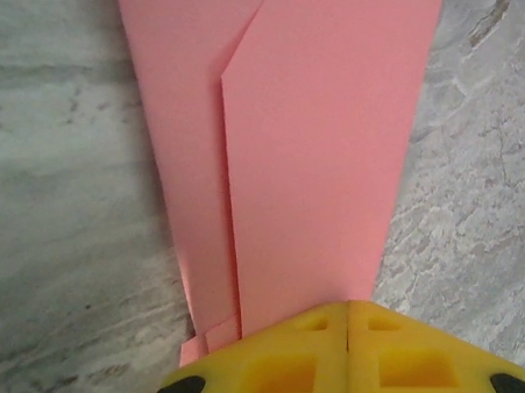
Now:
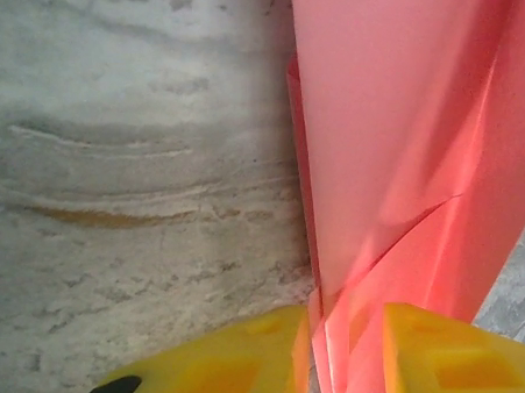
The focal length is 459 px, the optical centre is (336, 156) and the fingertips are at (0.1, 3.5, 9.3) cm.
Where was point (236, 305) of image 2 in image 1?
out of view
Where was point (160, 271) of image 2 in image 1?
out of view
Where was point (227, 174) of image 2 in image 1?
[47, 336]
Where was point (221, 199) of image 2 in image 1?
[43, 369]
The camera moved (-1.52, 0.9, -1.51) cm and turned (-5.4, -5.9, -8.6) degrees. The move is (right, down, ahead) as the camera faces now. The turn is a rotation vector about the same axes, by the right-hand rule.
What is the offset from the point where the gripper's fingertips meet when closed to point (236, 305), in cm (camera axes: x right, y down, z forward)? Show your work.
Match in image 1: out of view, so can't triangulate
Depth by eye ≈ 8.9 cm
Right of the camera = (x - centre x) * depth / focal length = (236 - 336) * 8.9 / 459 = -1.9 cm
Down from the camera = (y - centre y) * depth / focal length = (305 - 156) * 8.9 / 459 = 2.9 cm
Offset = (right, down, depth) - fingertips = (-1.9, 2.9, 8.9) - (0.1, 3.5, 9.3) = (-2.0, -0.6, -0.4) cm
Between the fingers? maybe
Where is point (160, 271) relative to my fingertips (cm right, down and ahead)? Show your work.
Match in image 1: out of view, so can't triangulate
Depth by eye ≈ 7.8 cm
Right of the camera = (x - centre x) * depth / focal length = (160 - 336) * 7.8 / 459 = -3.0 cm
Down from the camera = (y - centre y) * depth / focal length = (271 - 156) * 7.8 / 459 = 2.0 cm
Offset = (right, down, depth) - fingertips = (-3.0, 2.0, 7.8) - (0.1, 3.5, 9.3) = (-3.1, -1.5, -1.5) cm
Between the fingers? no
